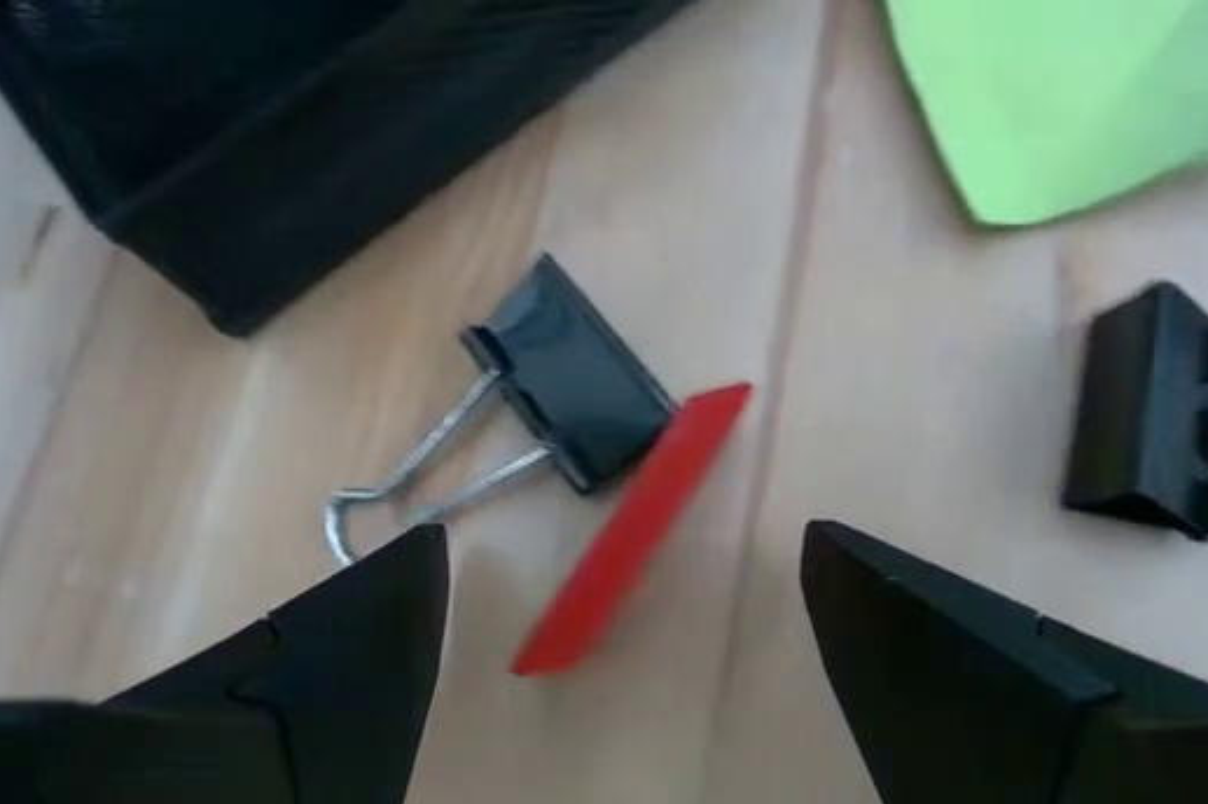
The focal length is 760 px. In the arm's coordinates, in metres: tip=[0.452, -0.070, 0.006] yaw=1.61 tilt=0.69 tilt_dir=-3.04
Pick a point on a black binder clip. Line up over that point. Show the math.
Black binder clip: at (568, 398)
Spot straight below the gripper: (631, 559)
Gap right in the image ≈ -0.009 m
Gap up in the image ≈ 0.026 m
Image right, in the arm's axes = (cos(yaw), sin(yaw)) = (cos(1.61), sin(1.61)) = (-0.039, 0.999)
Image up, in the arm's axes = (-sin(yaw), cos(yaw)) = (-0.999, -0.039)
Move = gap right × image right + gap up × image up = -0.009 × (-0.039, 0.999) + 0.026 × (-0.999, -0.039) = (-0.026, -0.010) m
New position = tip + move = (0.452, -0.070) + (-0.026, -0.010) = (0.426, -0.080) m
Length of the move = √((-0.026)² + (-0.010)²) = 0.028 m
Lined up before the move (within 0.02 m)? 0.028 ≥ 0.02, so no
